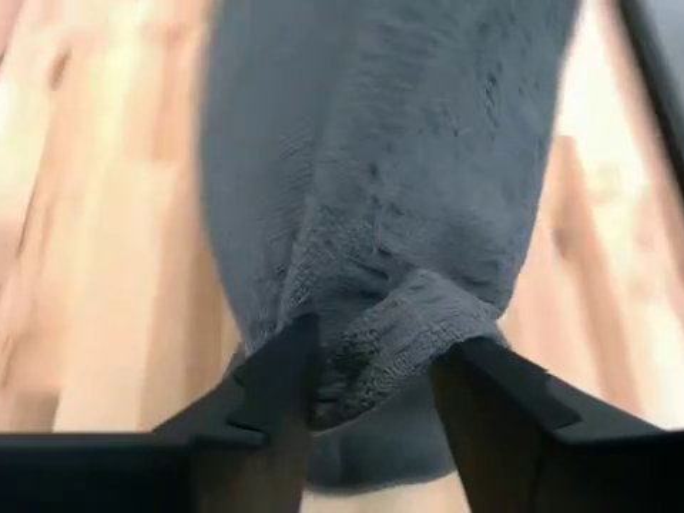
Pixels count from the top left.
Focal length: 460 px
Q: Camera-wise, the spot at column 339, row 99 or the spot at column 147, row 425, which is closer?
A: the spot at column 339, row 99
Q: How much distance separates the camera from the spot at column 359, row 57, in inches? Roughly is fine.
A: about 5 inches
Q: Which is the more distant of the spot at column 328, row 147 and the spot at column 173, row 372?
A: the spot at column 173, row 372
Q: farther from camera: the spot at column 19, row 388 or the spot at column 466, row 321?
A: the spot at column 19, row 388
